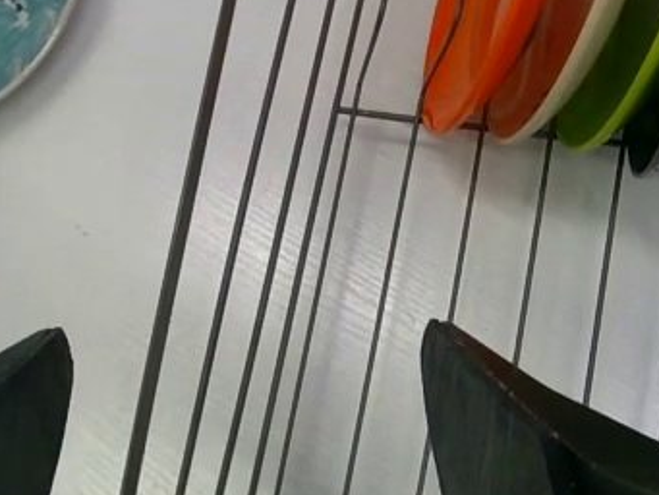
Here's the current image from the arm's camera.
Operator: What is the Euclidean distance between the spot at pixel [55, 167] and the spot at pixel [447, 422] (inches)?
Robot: roughly 13.4in
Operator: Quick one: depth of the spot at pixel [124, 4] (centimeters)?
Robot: roughly 43.0cm
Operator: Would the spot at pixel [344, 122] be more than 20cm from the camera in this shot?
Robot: yes
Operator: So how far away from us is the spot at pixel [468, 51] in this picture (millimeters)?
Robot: roughly 292mm
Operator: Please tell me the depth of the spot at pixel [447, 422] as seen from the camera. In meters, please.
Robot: roughly 0.131m
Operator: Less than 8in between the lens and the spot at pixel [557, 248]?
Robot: no
